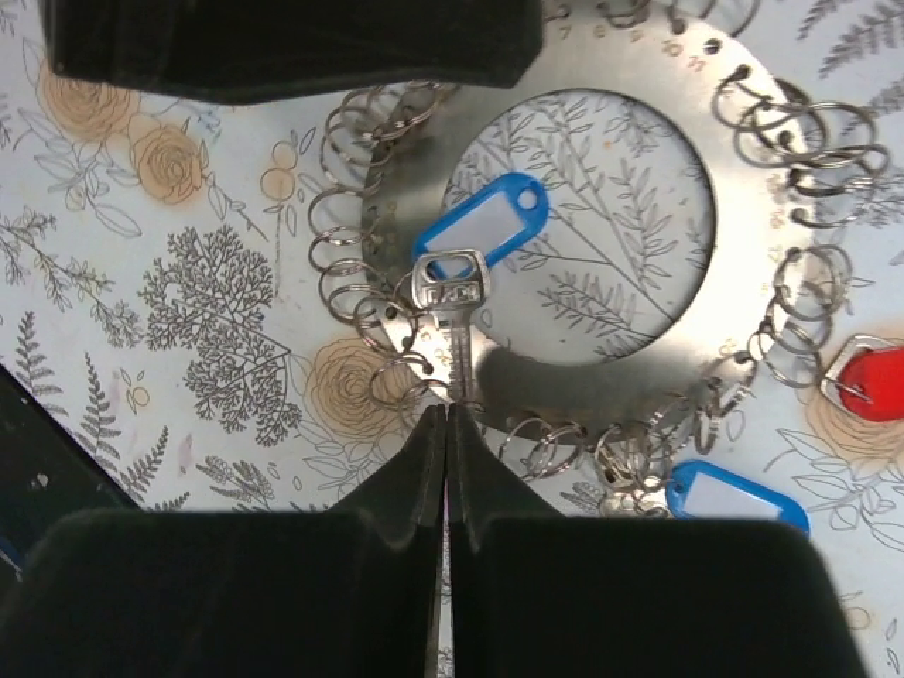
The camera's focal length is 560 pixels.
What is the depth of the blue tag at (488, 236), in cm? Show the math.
Actual size ≈ 2.4 cm
Edges: (463, 200), (504, 259)
Apparent size = √((504 − 463)² + (259 − 200)²) = 72 px
Depth = focal length × actual size ÷ apparent size = 560 × 2.4 ÷ 72 = 18.7 cm
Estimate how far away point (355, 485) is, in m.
0.210
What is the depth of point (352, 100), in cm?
18.4
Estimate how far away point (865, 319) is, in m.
0.170
